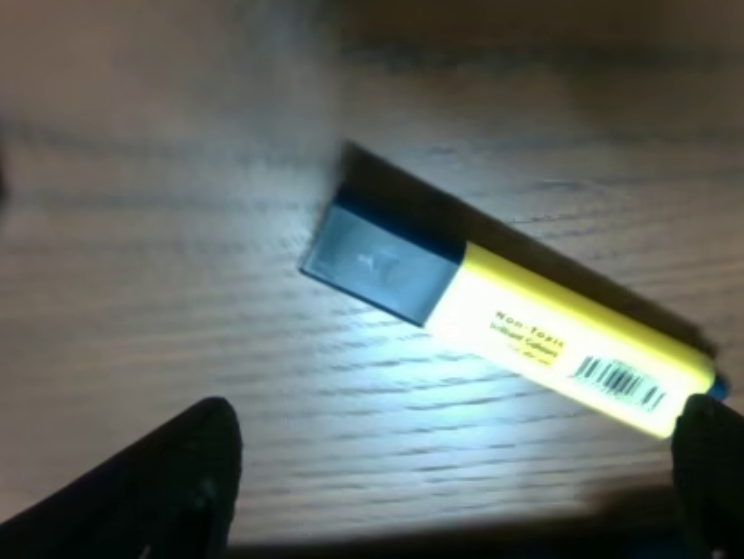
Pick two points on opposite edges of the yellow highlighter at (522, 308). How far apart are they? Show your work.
Actual span ≈ 2.4 cm
Opposite edges: (497, 363), (538, 276)
Span in pixels = √((538 − 497)² + (363 − 276)²) = 96 px
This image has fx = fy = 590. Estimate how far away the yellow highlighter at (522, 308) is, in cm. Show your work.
Depth = focal length × actual span / span in pixels = 590 × 2.4 / 96 = 14.8 cm
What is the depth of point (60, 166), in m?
0.144
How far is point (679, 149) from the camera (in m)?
0.146
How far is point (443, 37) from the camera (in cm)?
13.6
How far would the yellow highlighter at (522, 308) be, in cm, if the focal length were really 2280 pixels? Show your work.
Depth = focal length × actual span / span in pixels = 2280 × 2.4 / 96 = 57.0 cm
